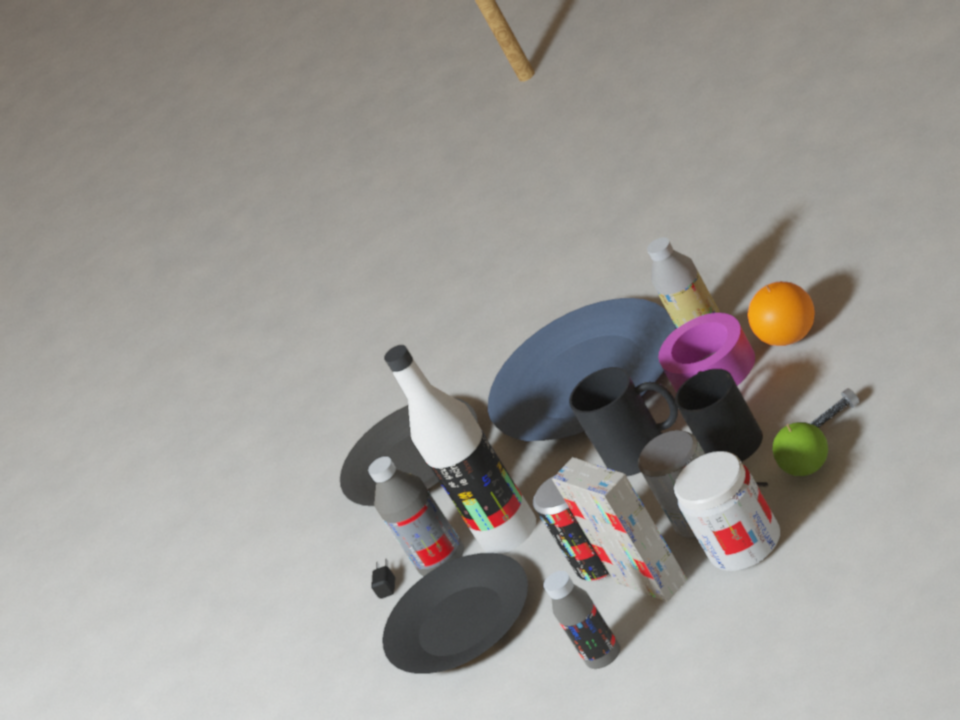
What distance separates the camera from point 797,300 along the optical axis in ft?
9.91

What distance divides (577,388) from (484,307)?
0.47 metres

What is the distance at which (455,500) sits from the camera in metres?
2.98

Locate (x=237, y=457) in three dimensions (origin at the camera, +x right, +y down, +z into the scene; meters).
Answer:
(-0.339, 0.136, 3.460)

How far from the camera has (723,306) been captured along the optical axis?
10.473ft

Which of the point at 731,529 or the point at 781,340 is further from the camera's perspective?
the point at 781,340

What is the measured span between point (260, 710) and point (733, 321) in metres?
0.75

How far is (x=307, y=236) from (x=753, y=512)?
4.256 ft

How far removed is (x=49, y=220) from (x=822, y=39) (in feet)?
4.84

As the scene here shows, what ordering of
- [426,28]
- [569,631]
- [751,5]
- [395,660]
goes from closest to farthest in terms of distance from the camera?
1. [569,631]
2. [395,660]
3. [751,5]
4. [426,28]

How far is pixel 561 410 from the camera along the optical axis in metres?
3.18

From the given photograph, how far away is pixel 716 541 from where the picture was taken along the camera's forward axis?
108.59 inches

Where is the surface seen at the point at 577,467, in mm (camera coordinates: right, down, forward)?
(109, 120, 2774)

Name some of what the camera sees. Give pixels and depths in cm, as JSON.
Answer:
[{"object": "bottle", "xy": [414, 517], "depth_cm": 298.8}]

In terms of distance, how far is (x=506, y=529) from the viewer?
9.821ft

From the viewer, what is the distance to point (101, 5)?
196.75 inches

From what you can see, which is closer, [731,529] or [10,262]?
[731,529]

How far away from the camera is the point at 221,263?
391.9 centimetres
